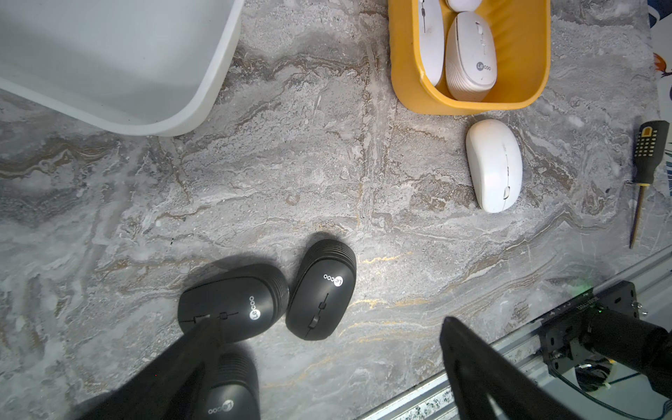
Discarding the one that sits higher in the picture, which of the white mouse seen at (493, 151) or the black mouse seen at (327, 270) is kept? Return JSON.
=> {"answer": "the black mouse"}
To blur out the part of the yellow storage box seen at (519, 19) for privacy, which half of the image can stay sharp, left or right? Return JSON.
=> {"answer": "left"}
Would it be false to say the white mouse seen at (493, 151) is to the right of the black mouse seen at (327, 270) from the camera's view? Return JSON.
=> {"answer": "no"}
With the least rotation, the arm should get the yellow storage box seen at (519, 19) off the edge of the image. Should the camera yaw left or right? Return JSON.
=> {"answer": "left"}
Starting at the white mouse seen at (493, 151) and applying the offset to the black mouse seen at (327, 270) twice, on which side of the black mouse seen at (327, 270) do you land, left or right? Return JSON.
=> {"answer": "left"}
